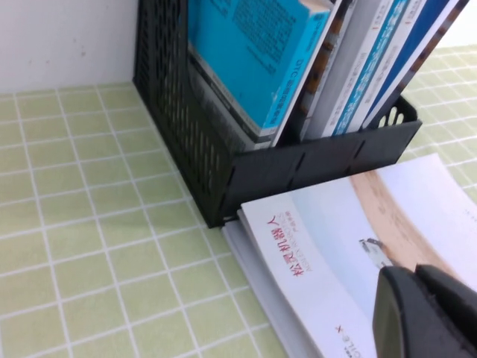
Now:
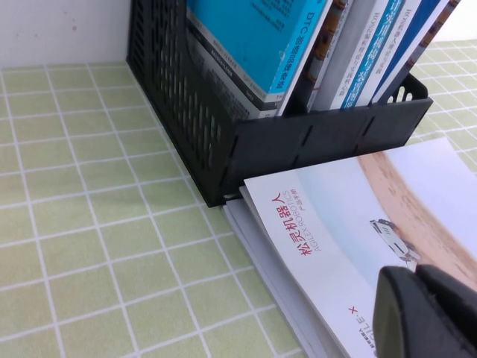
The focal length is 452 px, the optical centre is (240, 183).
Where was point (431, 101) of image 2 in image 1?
[420, 123]
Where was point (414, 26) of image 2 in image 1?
[402, 58]
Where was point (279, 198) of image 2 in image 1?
[274, 221]
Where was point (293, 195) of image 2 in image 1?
[287, 217]
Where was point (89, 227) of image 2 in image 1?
[98, 251]
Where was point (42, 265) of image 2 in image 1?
[56, 288]
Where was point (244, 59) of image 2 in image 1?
[239, 95]
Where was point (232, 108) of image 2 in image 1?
[229, 139]
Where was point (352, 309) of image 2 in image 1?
[338, 328]
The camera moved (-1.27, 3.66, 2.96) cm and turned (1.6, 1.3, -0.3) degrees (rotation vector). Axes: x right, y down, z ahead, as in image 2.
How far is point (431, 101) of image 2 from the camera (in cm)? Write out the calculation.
In image 1: (420, 123)
Lens distortion: small
Corrected for the turn = (420, 123) rotated by (-1.6, -1.3, 0.3) degrees = (408, 137)
Parallax in y = 137 - 101 = 36 px
Pixels from centre = 137 - 183 = -46 px
Depth = (focal length * move down - pixels from centre * move ahead) / parallax = (452 * 3.66 - (-46) * 2.96) / 36 = (1654.32 - (-136.16)) / 36 = 1790.48 / 36 = 49.7 cm
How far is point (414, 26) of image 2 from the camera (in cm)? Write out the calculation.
In image 1: (402, 58)
Lens distortion: small
Corrected for the turn = (402, 58) rotated by (-1.6, -1.3, 0.3) degrees = (390, 73)
Parallax in y = 73 - 26 = 47 px
Pixels from centre = 73 - 183 = -110 px
Depth = (focal length * move down - pixels from centre * move ahead) / parallax = (452 * 3.66 - (-110) * 2.96) / 47 = (1654.32 - (-325.6)) / 47 = 1979.92 / 47 = 42.1 cm
